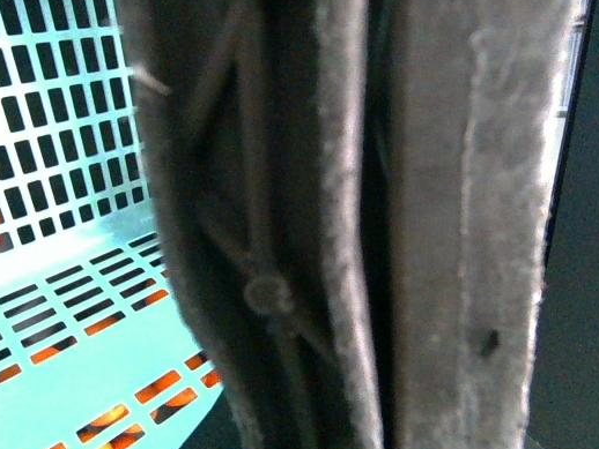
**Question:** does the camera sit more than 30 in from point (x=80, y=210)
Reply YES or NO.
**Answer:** NO

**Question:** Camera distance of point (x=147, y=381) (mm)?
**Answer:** 235 mm

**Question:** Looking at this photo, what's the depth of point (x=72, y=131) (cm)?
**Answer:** 30 cm

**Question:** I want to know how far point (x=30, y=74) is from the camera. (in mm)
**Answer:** 264 mm

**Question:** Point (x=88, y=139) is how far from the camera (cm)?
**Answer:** 31 cm

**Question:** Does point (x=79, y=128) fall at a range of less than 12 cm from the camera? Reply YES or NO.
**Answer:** NO

